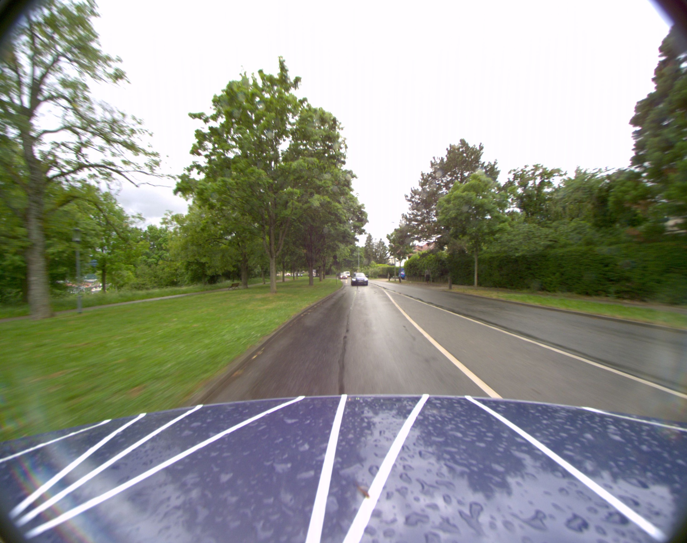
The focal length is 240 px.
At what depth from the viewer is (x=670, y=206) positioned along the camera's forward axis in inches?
327

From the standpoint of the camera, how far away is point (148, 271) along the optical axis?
43323 millimetres

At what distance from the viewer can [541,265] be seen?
41.6 feet

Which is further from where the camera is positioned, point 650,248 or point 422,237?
point 422,237

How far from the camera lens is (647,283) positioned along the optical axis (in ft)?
27.7

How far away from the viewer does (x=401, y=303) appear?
39.2ft

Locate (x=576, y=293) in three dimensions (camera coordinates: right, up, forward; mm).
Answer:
(10611, -890, 11077)

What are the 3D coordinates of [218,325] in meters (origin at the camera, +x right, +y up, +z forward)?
(-3.73, -1.50, 7.09)

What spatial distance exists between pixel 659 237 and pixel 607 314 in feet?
12.3

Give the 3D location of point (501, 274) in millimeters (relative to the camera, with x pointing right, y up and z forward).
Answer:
(10316, -12, 15927)

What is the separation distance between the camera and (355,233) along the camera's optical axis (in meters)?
21.0

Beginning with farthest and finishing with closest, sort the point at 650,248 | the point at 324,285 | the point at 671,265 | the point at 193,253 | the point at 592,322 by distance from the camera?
1. the point at 324,285
2. the point at 193,253
3. the point at 650,248
4. the point at 671,265
5. the point at 592,322

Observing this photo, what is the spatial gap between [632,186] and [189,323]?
16.0 meters

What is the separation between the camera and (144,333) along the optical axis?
6266mm

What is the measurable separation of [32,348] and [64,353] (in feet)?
4.28

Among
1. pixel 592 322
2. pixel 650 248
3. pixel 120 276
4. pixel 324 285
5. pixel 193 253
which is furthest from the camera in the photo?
pixel 120 276

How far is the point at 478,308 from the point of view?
387 inches

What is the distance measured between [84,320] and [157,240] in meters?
50.9

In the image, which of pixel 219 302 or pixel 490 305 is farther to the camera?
pixel 219 302

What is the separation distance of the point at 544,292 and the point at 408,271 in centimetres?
2353

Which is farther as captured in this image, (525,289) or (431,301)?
(525,289)

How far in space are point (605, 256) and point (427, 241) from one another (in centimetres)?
1153

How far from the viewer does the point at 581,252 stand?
10639 millimetres
